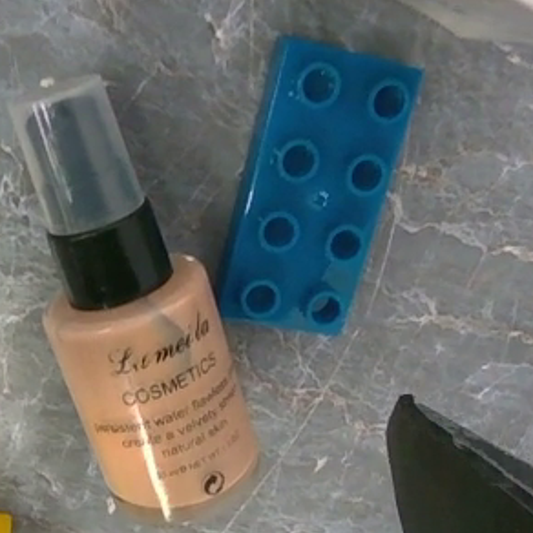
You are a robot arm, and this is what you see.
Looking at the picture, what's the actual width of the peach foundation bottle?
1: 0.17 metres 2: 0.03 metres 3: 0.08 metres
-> 2
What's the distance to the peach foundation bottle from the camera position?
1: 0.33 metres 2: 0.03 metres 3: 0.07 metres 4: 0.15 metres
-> 4
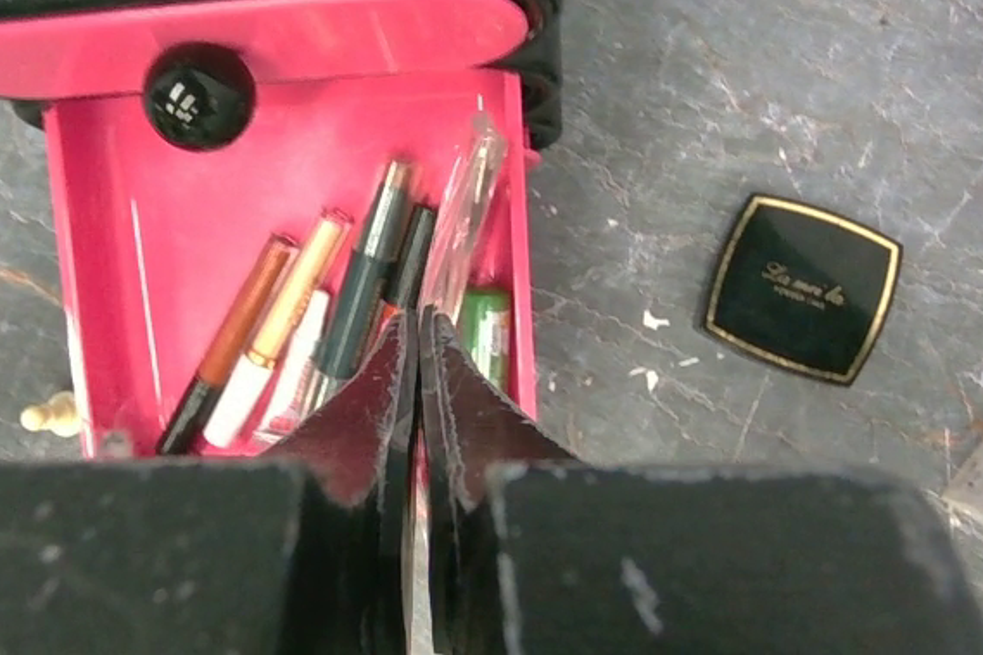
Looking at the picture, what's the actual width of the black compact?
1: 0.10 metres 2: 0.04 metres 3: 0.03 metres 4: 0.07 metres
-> 4
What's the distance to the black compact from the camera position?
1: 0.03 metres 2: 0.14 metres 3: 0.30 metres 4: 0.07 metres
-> 3
